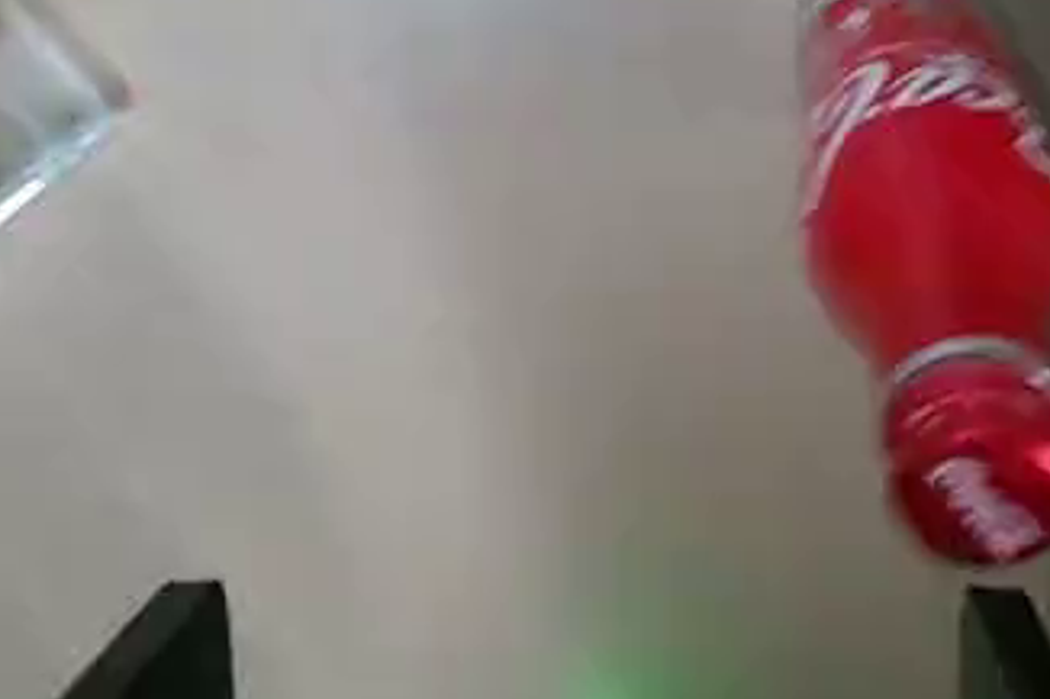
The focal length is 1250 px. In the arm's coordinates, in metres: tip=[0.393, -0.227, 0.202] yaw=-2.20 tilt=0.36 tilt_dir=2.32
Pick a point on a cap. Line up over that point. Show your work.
Cap: pixel (980, 465)
Where the gripper would land: (704, 31)
Gap right in the picture ≈ 0.050 m
Gap up in the picture ≈ 0.001 m
Picture right, in the arm's axes = (cos(yaw), sin(yaw)) = (cos(-2.20), sin(-2.20)) = (-0.589, -0.808)
Picture up, in the arm's axes = (-sin(yaw), cos(yaw)) = (0.808, -0.589)
Move = gap right × picture right + gap up × picture up = 0.050 × (-0.589, -0.808) + 0.001 × (0.808, -0.589) = (-0.029, -0.041) m
New position = tip + move = (0.393, -0.227) + (-0.029, -0.041) = (0.364, -0.268) m
Distance to move = √((-0.029)² + (-0.041)²) = 0.050 m
Lined up before moving (within 0.02 m)? 0.050 ≥ 0.02, so no
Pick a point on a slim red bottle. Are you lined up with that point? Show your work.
Slim red bottle: pixel (932, 191)
Where the gripper would land: (704, 31)
Gap right in the picture ≈ 0.047 m
Gap up in the picture ≈ 0.015 m (measured in the arm's xy plane; from this camera angle, the point appears below the landing spot)
Picture right, in the arm's axes = (cos(yaw), sin(yaw)) = (cos(-2.20), sin(-2.20)) = (-0.589, -0.808)
Picture up, in the arm's axes = (-sin(yaw), cos(yaw)) = (0.808, -0.589)
Move = gap right × picture right + gap up × picture up = 0.047 × (-0.589, -0.808) + 0.015 × (0.808, -0.589) = (-0.016, -0.047) m
New position = tip + move = (0.393, -0.227) + (-0.016, -0.047) = (0.377, -0.274) m
Distance to move = √((-0.016)² + (-0.047)²) = 0.050 m
Lined up (within 0.02 m)? 0.050 ≥ 0.02, so no
